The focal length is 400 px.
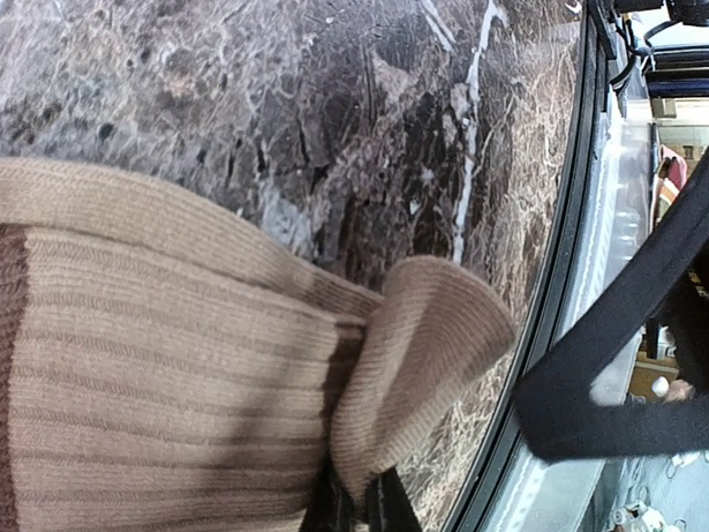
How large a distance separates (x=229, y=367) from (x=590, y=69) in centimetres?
32.5

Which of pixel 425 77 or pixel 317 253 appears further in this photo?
pixel 425 77

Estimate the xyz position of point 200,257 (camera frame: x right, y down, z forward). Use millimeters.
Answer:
(-27, -1, 65)

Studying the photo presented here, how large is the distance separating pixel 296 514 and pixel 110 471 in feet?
0.169

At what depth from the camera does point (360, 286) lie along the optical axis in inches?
3.68

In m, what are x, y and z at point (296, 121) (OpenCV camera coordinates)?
(-0.012, -0.031, 0.081)

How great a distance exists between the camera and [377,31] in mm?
95

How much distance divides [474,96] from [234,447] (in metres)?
0.131

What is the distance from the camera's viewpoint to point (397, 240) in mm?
106

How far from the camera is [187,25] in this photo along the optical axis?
2.42 inches

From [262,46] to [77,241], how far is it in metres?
0.054

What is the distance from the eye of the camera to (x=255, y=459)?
3.04 inches

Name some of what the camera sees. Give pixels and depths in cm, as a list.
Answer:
- tan sock (165, 380): 6.2 cm

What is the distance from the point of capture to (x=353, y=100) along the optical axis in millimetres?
91

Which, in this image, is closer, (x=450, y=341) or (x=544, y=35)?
(x=450, y=341)

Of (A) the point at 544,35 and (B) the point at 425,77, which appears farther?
(A) the point at 544,35

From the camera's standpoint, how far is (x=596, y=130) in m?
0.248

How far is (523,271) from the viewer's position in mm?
166
